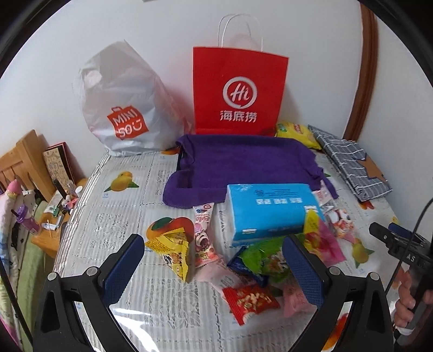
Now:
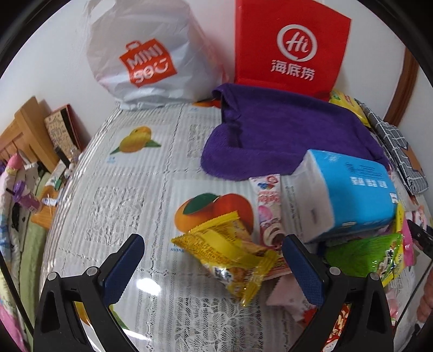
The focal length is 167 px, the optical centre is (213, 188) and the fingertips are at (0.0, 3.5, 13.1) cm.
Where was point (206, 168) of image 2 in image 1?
[165, 201]
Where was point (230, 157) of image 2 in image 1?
[181, 195]
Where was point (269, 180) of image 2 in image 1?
[205, 207]
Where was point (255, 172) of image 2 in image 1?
[197, 203]
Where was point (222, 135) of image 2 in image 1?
[176, 179]
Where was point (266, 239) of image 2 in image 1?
[197, 242]
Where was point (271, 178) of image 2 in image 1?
[206, 205]
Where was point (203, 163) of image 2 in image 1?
[164, 199]
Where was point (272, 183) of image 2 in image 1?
[206, 209]
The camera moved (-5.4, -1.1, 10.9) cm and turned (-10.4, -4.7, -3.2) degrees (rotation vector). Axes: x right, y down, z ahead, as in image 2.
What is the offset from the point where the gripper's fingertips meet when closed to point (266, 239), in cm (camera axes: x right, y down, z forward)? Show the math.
In image 1: (197, 242)
Lens distortion: too large to triangulate
Depth by eye ≈ 13.9 cm
Right of the camera ≈ 4.7 cm
Down from the camera ≈ 4.6 cm
From the fingertips = (right, down, depth) − fingertips = (4.7, 4.6, 13.9) − (0.0, 3.5, 13.1) = (4.7, 1.1, 0.8) cm
Would closing now pinch that exact spot? maybe
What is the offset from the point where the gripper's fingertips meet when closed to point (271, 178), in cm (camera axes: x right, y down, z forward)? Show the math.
In image 1: (206, 205)
Lens distortion: small
Corrected for the turn = (206, 205) rotated by (10.4, 4.7, 3.2) degrees = (220, 175)
Disparity in x = 220 − 271 = -51 px
Pixels from centre = 220 − 213 = 7 px
Depth = (focal length × move right − pixels from centre × move ahead) / disparity = (167 × (-5.4) − 7 × 10.9) / (-51) = (-901.8 − 76.3) / (-51) = -978.1 / (-51) = 19.2 cm
Right of the camera ≈ 6.9 cm
Down from the camera ≈ -1.2 cm
From the fingertips = (right, down, depth) − fingertips = (6.9, -1.2, 19.2) − (0.0, 3.5, 13.1) = (6.9, -4.7, 6.1) cm
Would closing now pinch that exact spot? no
